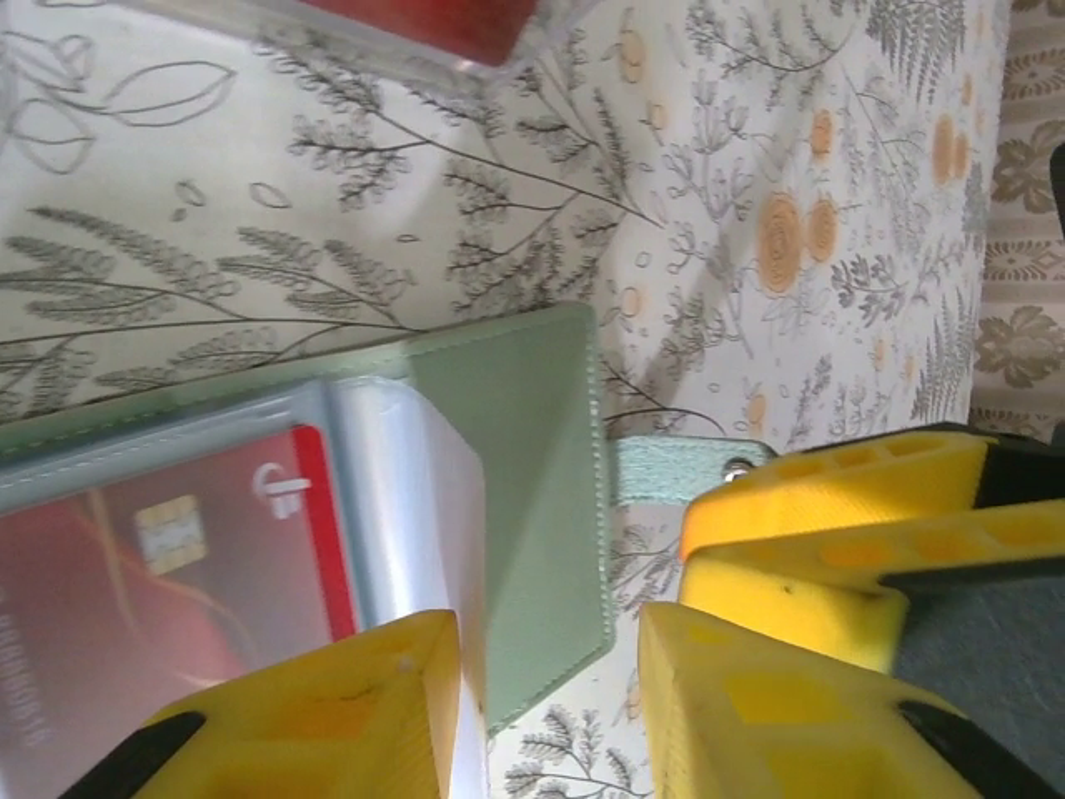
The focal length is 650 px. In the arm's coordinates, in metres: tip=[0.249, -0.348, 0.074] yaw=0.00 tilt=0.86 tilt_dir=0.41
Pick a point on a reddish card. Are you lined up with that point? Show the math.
Reddish card: pixel (153, 586)
Spot straight below the gripper: (365, 551)
Error right in the image ≈ -0.037 m
Error up in the image ≈ 0.005 m (measured parallel to the ground, though from here the point appears below the landing spot)
Image right, in the arm's axes = (cos(yaw), sin(yaw)) = (cos(0.00), sin(0.00)) = (1.000, 0.000)
Image up, in the arm's axes = (-sin(yaw), cos(yaw)) = (0.000, 1.000)
Move = error right · image right + error up · image up = -0.037 · (1.000, 0.000) + 0.005 · (0.000, 1.000) = (-0.037, 0.005) m
Goal = tip + move = (0.249, -0.348) + (-0.037, 0.005) = (0.212, -0.343) m
Length of the move = √((-0.037)² + 0.005²) = 0.037 m
Lined up (within 0.02 m)? 0.037 ≥ 0.02, so no
